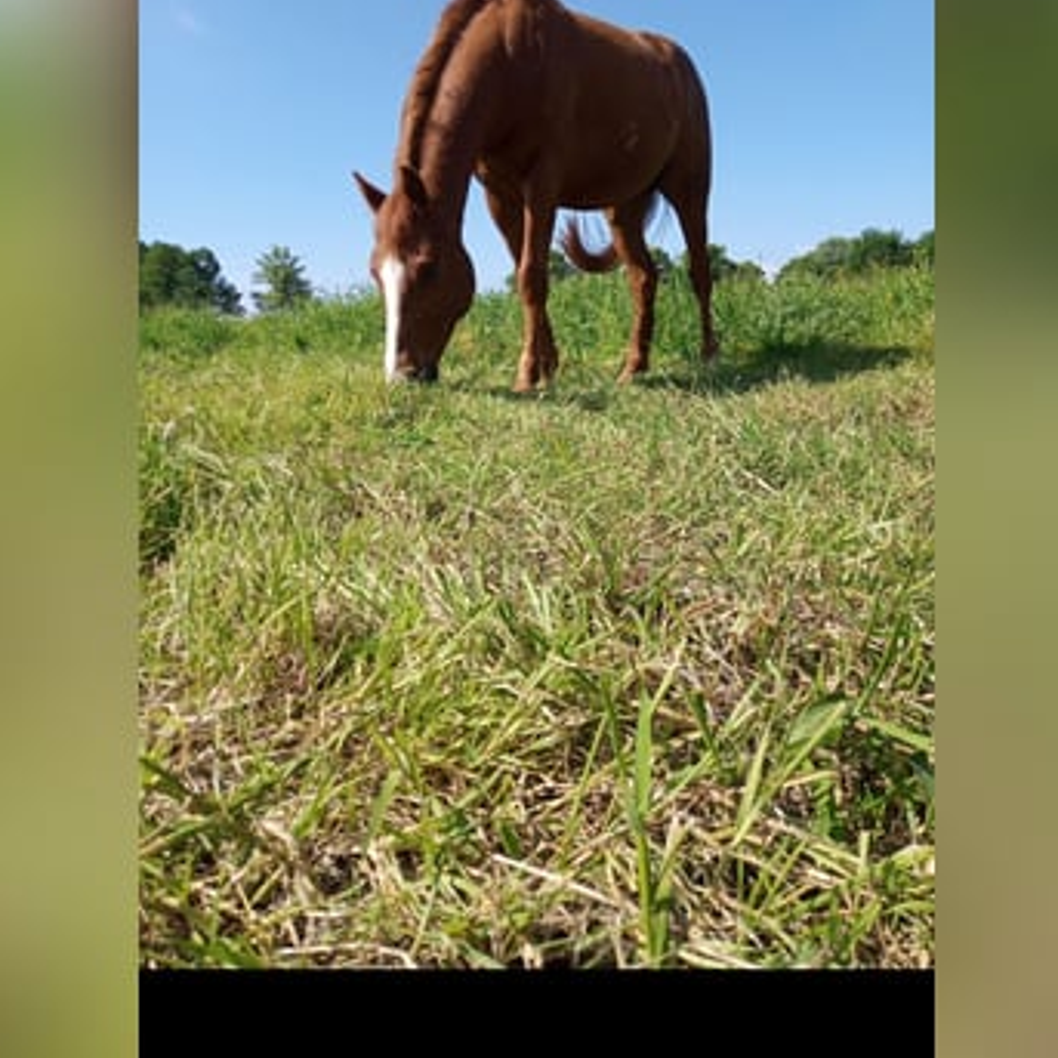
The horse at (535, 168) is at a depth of 4.44 m.
